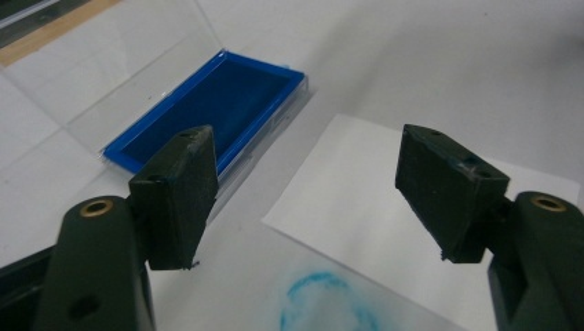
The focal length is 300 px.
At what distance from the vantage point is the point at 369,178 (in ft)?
0.62

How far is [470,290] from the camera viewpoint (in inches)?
5.75

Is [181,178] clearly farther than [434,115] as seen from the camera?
No

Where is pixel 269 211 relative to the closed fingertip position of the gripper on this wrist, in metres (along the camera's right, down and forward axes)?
(-0.019, 0.032, 0.074)

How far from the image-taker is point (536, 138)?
7.83 inches

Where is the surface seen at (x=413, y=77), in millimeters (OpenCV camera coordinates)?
(101, -73, 247)

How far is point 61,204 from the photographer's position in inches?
7.73

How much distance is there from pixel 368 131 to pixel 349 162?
0.03 metres

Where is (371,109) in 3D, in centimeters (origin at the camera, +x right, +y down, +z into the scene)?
(6.0, -4.3, 22.8)

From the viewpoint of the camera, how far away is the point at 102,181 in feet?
0.68

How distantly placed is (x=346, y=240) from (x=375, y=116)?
0.10 m

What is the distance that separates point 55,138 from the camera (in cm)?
23.6

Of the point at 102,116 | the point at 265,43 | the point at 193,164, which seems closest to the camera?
the point at 193,164

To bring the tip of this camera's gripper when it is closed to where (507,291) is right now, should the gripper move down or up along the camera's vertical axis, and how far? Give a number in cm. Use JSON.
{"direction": "down", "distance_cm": 3.2}

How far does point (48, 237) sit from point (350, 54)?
267 mm

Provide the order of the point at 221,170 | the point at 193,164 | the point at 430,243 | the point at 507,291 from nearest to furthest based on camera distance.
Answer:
1. the point at 507,291
2. the point at 193,164
3. the point at 430,243
4. the point at 221,170

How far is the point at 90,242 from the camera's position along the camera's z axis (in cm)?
6.2

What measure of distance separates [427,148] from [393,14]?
0.921 ft

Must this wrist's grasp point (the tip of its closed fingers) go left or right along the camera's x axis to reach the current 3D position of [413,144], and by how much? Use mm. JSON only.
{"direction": "right", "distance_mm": 34}

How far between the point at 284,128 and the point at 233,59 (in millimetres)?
85

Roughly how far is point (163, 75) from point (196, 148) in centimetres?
22.0

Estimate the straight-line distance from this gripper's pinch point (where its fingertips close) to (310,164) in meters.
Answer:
0.09

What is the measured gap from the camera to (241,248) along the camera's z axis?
0.553ft

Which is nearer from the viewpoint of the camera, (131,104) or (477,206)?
(477,206)

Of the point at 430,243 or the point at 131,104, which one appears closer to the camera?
the point at 430,243

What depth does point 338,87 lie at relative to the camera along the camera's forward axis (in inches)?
9.72

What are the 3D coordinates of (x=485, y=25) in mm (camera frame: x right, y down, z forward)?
(187, -136, 287)
